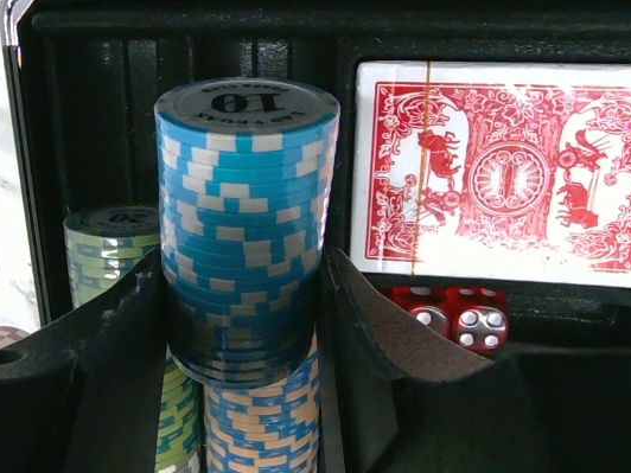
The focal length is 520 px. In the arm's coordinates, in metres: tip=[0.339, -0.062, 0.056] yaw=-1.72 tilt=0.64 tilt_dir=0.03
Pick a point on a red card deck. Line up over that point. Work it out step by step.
Red card deck: at (518, 171)
Where the gripper would land: (247, 259)
Gap right in the image ~ 0.077 m
Gap up in the image ~ 0.025 m
Image right, in the arm's axes = (cos(yaw), sin(yaw)) = (cos(-1.72), sin(-1.72)) = (-0.149, -0.989)
Image up, in the arm's axes = (-sin(yaw), cos(yaw)) = (0.989, -0.149)
Move = gap right * image right + gap up * image up = 0.077 * (-0.149, -0.989) + 0.025 * (0.989, -0.149) = (0.013, -0.080) m
Goal = tip + move = (0.339, -0.062) + (0.013, -0.080) = (0.352, -0.142) m
Length of the move = sqrt(0.013**2 + (-0.080)**2) = 0.081 m
Lined up before the move (within 0.02 m)? 0.081 >= 0.02, so no
